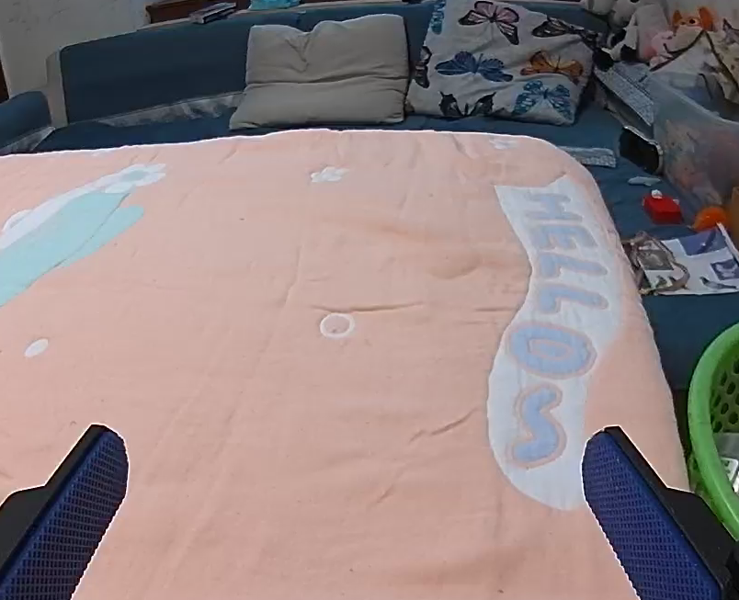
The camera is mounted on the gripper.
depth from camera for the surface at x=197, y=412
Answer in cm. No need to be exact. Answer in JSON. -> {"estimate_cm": 33}
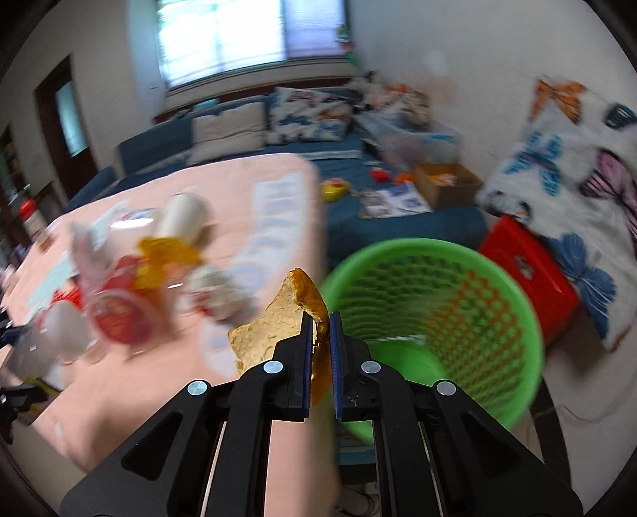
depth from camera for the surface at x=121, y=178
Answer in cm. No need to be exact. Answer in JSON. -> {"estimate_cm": 170}
